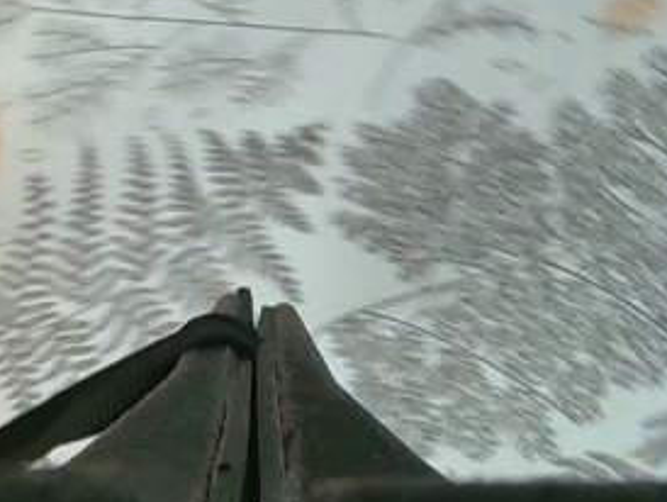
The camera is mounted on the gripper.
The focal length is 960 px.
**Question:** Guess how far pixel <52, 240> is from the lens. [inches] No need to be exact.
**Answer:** Around 12 in.

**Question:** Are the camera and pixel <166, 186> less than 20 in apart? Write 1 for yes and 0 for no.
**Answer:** 1

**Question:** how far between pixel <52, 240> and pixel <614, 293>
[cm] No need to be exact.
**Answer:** Around 18 cm.

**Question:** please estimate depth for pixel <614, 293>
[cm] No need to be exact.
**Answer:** Around 26 cm.

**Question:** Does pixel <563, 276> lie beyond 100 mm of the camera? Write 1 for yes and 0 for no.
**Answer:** 1

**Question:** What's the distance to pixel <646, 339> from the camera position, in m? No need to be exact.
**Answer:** Around 0.26 m.

